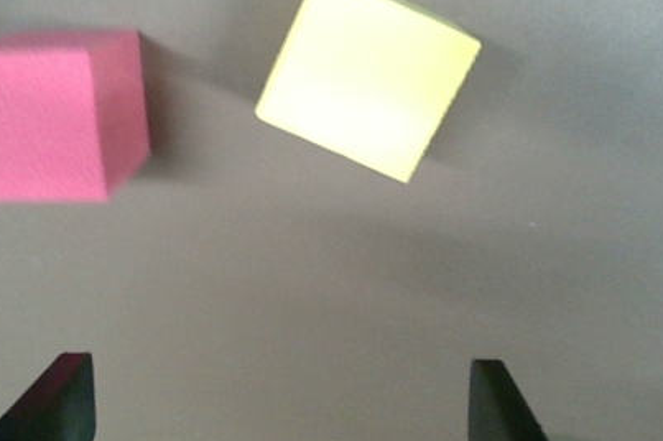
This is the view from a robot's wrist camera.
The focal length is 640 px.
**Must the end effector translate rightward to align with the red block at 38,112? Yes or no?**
no

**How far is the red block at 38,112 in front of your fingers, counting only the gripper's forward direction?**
8.3 centimeters

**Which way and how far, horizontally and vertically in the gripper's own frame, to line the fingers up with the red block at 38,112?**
left by 9.7 centimeters and up by 7.0 centimeters

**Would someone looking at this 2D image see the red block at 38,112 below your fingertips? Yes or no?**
no

